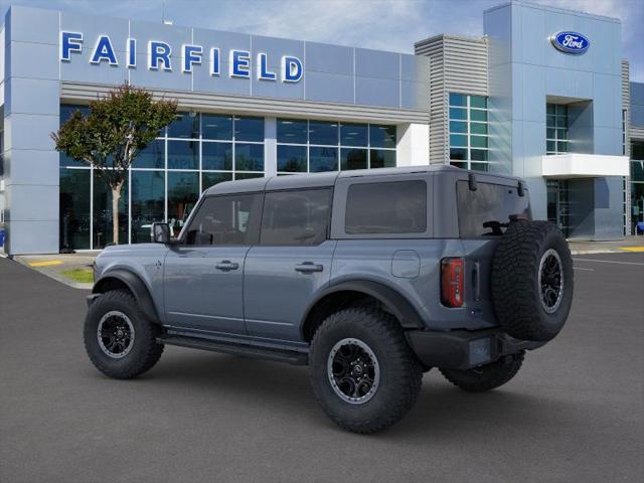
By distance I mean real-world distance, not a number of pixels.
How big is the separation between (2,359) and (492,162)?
28397 millimetres

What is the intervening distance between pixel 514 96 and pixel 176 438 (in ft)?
98.7

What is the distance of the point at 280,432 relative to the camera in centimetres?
518

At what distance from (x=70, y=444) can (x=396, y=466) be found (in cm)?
219

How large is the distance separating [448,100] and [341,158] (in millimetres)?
5508

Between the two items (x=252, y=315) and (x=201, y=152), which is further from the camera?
(x=201, y=152)

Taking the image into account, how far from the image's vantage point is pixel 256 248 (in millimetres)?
6023

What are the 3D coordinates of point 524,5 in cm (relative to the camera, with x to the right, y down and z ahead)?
(921, -1072, 3272)

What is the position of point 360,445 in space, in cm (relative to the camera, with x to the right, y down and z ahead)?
(26, 139, 491)

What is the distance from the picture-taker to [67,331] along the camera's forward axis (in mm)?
9844

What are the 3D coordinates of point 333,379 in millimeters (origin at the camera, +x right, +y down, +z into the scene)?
(84, 1006, 5234)

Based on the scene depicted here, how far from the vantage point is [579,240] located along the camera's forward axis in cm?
3531

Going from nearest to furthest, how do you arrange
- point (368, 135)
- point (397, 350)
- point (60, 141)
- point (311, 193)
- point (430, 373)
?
point (397, 350), point (311, 193), point (430, 373), point (60, 141), point (368, 135)

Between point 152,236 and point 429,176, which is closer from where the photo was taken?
point 429,176

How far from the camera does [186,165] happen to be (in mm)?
28219

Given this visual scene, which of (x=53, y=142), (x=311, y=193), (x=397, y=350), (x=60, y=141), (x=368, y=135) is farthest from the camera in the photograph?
(x=368, y=135)

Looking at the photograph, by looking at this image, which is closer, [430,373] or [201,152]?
[430,373]

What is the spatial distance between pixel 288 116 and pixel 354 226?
24879 millimetres

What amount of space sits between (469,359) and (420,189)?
4.20 ft

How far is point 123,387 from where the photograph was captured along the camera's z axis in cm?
656

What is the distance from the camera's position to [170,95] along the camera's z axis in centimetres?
2695

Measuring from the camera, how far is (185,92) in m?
27.2

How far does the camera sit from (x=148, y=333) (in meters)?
6.76
